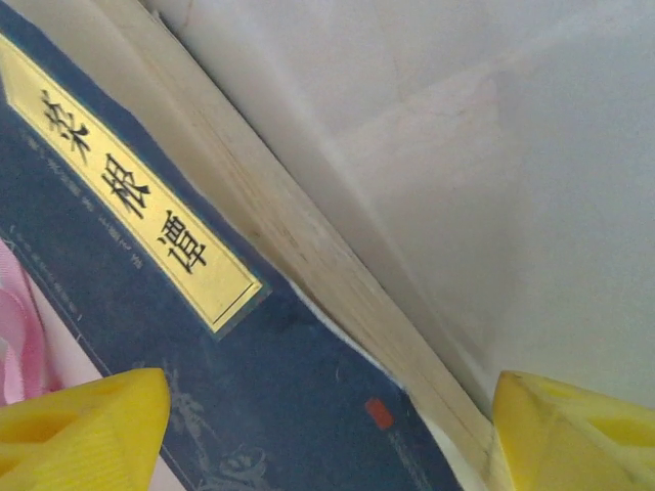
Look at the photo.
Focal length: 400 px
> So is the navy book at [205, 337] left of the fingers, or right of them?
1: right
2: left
2
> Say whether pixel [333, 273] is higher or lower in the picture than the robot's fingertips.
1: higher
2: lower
1
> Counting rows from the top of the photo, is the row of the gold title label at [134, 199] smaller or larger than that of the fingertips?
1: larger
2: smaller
2
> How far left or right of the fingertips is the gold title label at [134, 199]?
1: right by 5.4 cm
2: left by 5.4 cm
2
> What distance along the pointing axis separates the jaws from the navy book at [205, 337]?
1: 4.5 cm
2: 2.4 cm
2
